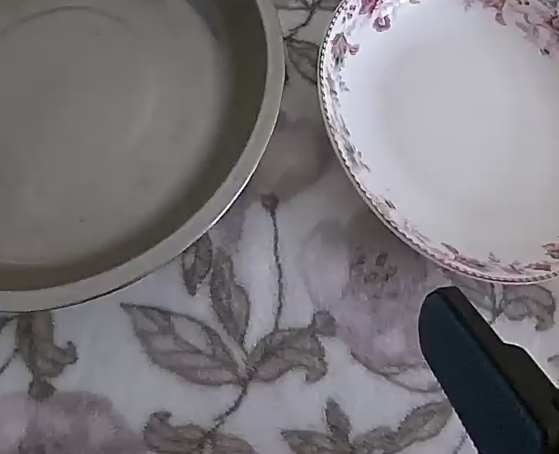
what depth is the surface at (550, 245) at
Answer: approx. 22.4 centimeters
what depth is the surface at (15, 400) at
Answer: approx. 19.0 centimeters
what depth is the surface at (363, 211) at
Answer: approx. 23.2 centimeters
what depth is the surface at (448, 166) at
Answer: approx. 24.0 centimeters
